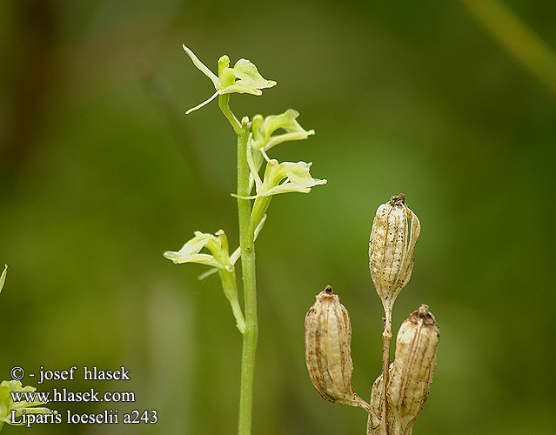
What's the z-distance of the dried seed capsule at 331,350 from the camera (centimetres)? Digits only.
9.7
What distance is there between the dried seed capsule at 331,350 and the flower petal at 202,67 (centimetres)? Digits only.
3.4
Say the depth of the small yellow-green bloom at 231,77. In centimetres, please. Digits only.
10.4
Estimate how far from the lens the flower petal at 202,67 is. In centimetres, please. Digits only.
10.5
Range to point 324,345 (centimetres)? Digits only.
9.7
How far from the camera would you say the green flower at 213,248 is (centimetres)? Digits only.
10.7
What depth does the camera see point 406,257 at (centimetres)? Digits only.
10.0
